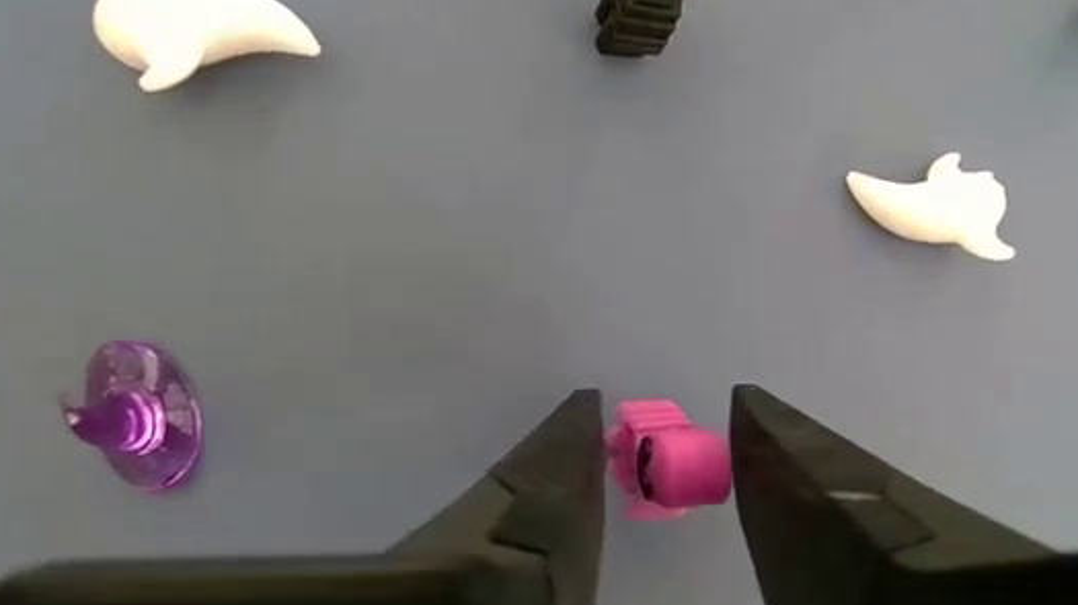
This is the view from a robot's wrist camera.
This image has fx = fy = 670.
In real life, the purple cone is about 2.3 centimeters long.
